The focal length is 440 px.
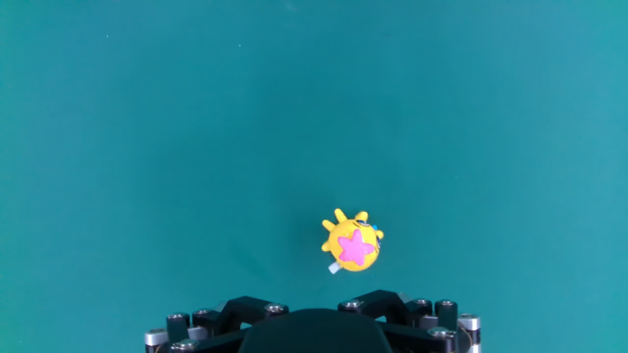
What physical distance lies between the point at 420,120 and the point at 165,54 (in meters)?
0.264

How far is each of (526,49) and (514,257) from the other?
0.694 ft

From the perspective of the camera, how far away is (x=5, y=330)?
44.7 cm

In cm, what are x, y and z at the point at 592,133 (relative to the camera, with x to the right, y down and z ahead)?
(28.0, -5.0, 45.4)

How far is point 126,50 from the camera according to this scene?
44.2 centimetres

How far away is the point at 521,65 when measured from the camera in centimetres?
45.0

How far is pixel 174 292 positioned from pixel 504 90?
39.2 cm

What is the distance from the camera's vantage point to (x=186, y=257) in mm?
450

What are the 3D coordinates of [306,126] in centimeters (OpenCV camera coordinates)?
(-1.1, -5.7, 44.8)

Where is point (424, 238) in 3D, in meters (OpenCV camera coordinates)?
(0.109, 0.057, 0.453)

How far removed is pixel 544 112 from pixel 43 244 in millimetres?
522

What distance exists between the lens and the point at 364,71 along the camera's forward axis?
447 millimetres

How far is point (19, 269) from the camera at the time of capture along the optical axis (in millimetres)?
446

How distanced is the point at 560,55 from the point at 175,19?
389 mm

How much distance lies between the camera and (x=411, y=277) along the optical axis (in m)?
0.454

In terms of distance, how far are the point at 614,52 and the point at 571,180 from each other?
0.454 ft

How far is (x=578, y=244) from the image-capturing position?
0.457 m

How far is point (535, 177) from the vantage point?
45.4 centimetres
